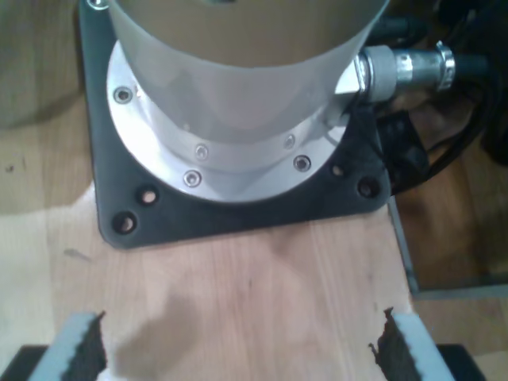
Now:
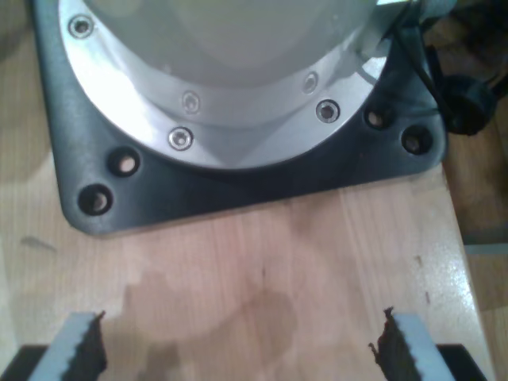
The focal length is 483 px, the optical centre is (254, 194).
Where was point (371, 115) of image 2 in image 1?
[335, 167]
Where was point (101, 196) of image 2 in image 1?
[128, 220]
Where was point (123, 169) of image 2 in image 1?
[146, 200]
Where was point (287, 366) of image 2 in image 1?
[266, 358]
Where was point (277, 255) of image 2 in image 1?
[261, 270]
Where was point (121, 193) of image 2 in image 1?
[144, 218]
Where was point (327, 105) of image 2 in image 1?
[301, 159]
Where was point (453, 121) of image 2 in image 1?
[396, 174]
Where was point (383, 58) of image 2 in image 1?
[343, 127]
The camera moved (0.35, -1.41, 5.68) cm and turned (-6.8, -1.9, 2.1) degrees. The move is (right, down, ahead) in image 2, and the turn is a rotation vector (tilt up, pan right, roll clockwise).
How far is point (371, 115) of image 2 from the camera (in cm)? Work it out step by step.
Same point in image 1: (335, 167)
Lens distortion: small
Without the rotation = (335, 167) rotated by (6.8, 1.9, -2.1) degrees = (351, 105)
Shift in x = 351 - 371 = -20 px
Pixels from centre = 351 - 254 = 97 px
Depth = (focal length * move right - pixels from centre * move ahead) / shift = (483 * 0.35 - 97 * 5.68) / (-20) = (169.05 - 550.96) / (-20) = -381.91 / (-20) = 19.1 cm
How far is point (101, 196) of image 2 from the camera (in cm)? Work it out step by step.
Same point in image 1: (128, 220)
Lens distortion: small
Without the rotation = (128, 220) rotated by (6.8, 1.9, -2.1) degrees = (145, 167)
Shift in x = 145 - 101 = 44 px
Pixels from centre = 145 - 254 = -109 px
Depth = (focal length * move right - pixels from centre * move ahead) / shift = (483 * 0.35 - (-109) * 5.68) / 44 = (169.05 - (-619.12)) / 44 = 788.17 / 44 = 17.9 cm
